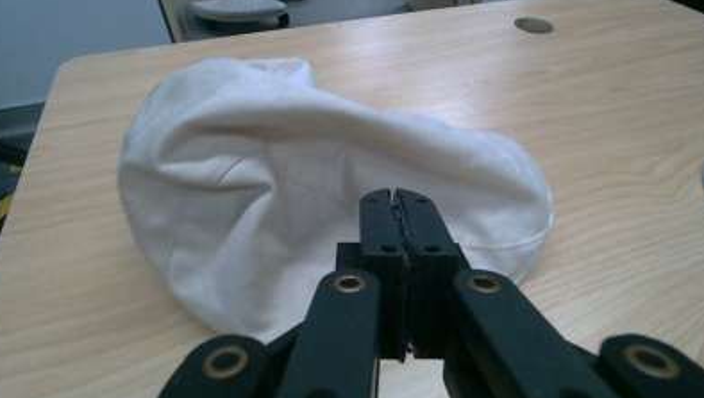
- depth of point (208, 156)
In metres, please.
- ~0.172 metres
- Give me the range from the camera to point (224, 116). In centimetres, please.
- ~16.7 centimetres
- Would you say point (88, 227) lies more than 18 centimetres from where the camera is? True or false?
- true
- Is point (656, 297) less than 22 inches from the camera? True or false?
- true
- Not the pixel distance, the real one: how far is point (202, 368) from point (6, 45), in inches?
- ~62.9 inches
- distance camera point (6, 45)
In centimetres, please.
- ~117.4 centimetres
